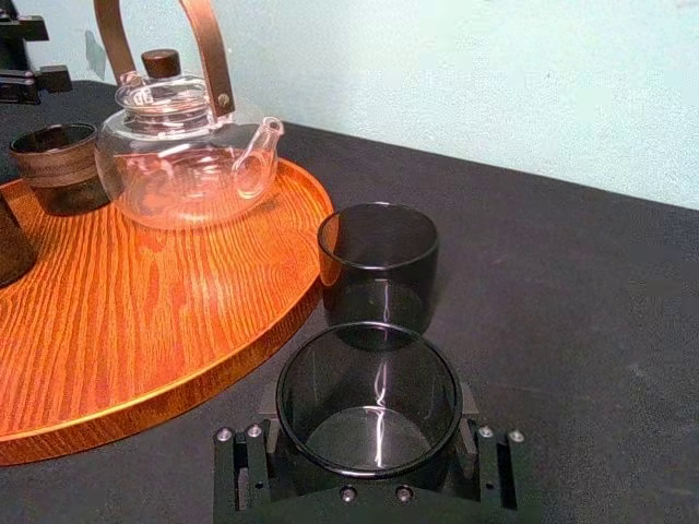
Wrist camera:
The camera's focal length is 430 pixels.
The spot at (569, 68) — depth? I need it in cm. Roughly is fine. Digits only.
35
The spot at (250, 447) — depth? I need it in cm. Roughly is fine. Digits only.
15
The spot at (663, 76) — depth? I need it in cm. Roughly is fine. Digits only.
32
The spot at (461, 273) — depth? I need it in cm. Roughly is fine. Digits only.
29
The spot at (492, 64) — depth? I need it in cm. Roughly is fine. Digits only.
38
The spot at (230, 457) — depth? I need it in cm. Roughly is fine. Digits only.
15
